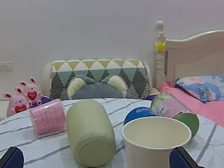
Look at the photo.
| estimated 3D distance, the pink roll seen at <48, 120> to the white paper cup seen at <152, 161> | 9.4 inches. |
| width (the pale green jar seen at <90, 134>) | 2.7 inches. |
| deeper object, the white paper cup seen at <152, 161> vs the pale green jar seen at <90, 134> | The pale green jar. |
